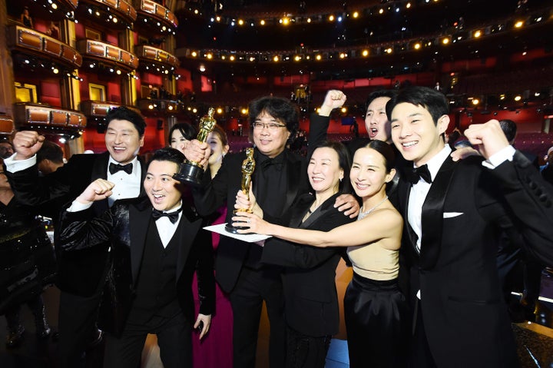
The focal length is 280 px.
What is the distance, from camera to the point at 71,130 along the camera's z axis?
11578 mm

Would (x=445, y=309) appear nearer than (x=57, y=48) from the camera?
Yes

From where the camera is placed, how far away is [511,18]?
15133 mm

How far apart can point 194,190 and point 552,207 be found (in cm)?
177

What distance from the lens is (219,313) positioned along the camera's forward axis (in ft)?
7.46

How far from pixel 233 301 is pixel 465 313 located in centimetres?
144

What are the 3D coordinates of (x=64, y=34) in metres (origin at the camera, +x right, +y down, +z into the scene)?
(-9.19, -6.48, 12.24)

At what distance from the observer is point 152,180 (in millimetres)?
1748

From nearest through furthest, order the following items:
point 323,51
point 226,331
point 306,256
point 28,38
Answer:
point 306,256
point 226,331
point 28,38
point 323,51

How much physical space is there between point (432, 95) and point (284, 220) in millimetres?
1150

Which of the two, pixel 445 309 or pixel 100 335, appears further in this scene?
pixel 100 335

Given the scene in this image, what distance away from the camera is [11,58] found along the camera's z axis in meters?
9.74

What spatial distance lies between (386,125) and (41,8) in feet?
48.0

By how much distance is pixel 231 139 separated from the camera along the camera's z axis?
22.9 metres

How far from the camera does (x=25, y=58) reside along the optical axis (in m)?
9.92

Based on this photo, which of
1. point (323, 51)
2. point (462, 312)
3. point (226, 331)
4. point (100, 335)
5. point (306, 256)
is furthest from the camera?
point (323, 51)

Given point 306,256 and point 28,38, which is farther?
point 28,38

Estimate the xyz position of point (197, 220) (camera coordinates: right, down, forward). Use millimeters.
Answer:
(-539, 245, 1918)

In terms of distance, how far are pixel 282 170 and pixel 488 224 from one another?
4.27 feet

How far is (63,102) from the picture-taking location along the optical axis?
40.9 ft

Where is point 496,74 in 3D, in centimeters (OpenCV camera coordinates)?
(1434, -711, 1844)

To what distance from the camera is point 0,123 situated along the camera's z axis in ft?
28.3

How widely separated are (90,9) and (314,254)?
52.7 feet
